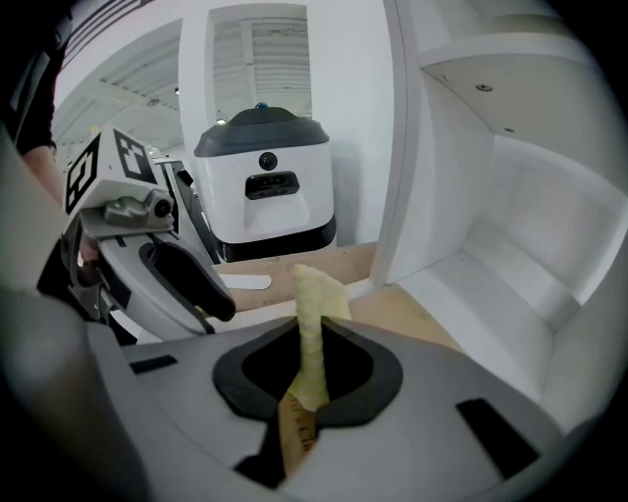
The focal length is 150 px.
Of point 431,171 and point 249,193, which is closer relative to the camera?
point 431,171

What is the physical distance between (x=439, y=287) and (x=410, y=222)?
0.393ft

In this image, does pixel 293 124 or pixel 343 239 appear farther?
pixel 343 239

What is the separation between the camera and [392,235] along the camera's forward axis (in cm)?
15.1

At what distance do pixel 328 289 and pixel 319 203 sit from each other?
44.7 centimetres

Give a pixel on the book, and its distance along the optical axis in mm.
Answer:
(310, 338), 86 mm

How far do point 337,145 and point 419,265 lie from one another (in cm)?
77.8

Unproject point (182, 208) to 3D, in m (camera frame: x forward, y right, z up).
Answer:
(0.589, -0.670, 0.190)

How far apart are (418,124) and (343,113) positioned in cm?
72.3

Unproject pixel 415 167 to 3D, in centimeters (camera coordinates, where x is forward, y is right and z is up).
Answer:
(10.2, 8.6, 6.7)

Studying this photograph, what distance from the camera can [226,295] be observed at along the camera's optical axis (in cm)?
12.2

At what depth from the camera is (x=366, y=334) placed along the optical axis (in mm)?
73

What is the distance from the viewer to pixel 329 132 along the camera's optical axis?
29.60 inches

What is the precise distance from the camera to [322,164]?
1.539ft

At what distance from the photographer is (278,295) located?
0.982 ft

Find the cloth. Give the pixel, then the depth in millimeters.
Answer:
(316, 305), 98 millimeters

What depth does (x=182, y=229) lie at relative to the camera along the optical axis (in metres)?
0.567

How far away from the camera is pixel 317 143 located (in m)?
0.426
